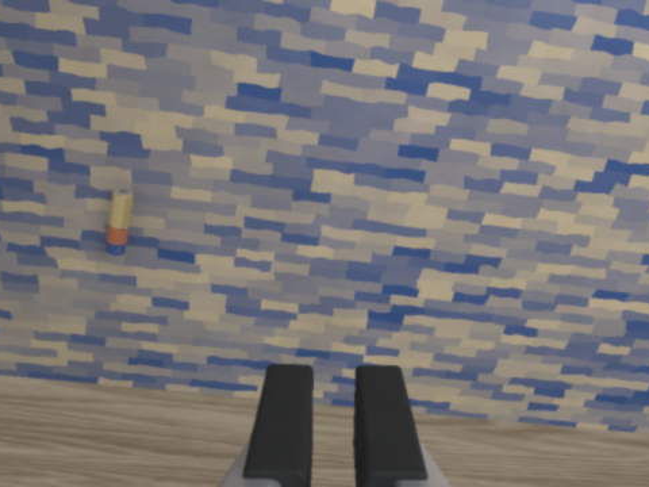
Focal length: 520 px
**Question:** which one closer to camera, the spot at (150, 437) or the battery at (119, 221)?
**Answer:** battery at (119, 221)

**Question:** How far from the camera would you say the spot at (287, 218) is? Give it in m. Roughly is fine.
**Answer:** 0.40

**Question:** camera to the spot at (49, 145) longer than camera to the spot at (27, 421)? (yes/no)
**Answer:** no

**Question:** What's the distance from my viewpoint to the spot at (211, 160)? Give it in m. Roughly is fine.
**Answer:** 0.38

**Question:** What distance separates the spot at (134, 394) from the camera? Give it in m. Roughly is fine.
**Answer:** 1.30

